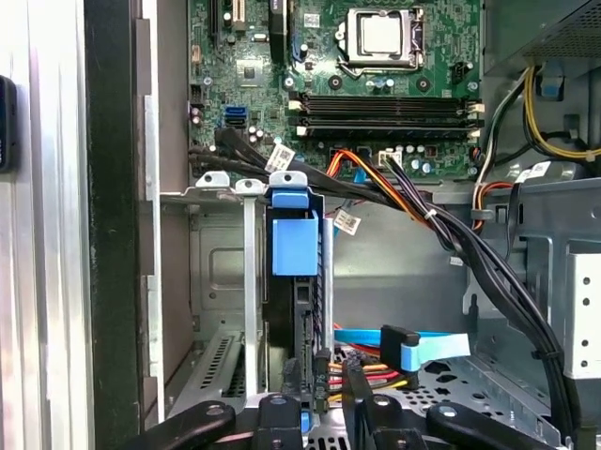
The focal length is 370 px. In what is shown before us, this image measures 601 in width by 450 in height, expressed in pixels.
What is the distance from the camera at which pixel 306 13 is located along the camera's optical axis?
0.309m

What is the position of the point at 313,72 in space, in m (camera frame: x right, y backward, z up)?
(0.010, -0.309, 0.131)

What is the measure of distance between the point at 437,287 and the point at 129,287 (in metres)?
0.274

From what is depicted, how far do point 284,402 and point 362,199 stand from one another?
18.2 cm

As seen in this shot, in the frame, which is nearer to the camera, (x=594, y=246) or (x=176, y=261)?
(x=594, y=246)

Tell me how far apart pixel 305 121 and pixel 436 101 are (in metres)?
0.112

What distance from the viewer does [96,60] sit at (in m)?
0.148

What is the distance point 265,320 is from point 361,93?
0.217m

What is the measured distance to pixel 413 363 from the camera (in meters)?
0.128

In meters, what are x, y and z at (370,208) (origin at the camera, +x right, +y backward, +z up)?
(0.063, -0.334, 0.019)

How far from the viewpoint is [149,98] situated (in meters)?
0.156

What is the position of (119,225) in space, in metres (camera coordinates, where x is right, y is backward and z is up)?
(-0.074, -0.151, 0.002)

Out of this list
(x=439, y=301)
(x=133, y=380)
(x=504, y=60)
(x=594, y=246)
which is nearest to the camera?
(x=133, y=380)

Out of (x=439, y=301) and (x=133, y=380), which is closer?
(x=133, y=380)

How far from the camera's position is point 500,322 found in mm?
290

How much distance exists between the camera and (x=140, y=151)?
0.507 ft

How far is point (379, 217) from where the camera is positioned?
33.6 cm

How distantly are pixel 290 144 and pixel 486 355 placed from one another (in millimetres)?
243

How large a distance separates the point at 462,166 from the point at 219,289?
23.8 cm

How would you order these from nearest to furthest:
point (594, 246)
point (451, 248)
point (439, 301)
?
point (594, 246) → point (451, 248) → point (439, 301)

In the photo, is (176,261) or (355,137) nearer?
(176,261)

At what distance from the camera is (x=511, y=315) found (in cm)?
21.4

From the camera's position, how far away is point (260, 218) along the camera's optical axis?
0.590 ft
